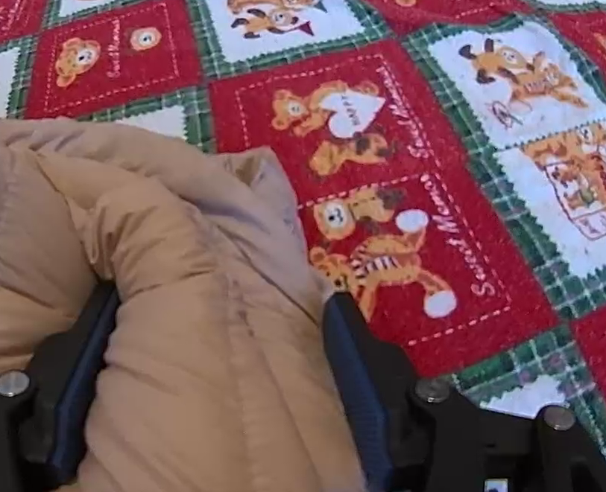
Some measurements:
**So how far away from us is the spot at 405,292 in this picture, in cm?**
13.7cm

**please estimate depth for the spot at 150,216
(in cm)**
10.4cm

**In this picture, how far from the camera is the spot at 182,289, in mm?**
93mm

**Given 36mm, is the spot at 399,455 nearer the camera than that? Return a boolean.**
false

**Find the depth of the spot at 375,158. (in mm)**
165mm

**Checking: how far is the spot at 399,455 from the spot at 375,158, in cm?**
11.6cm

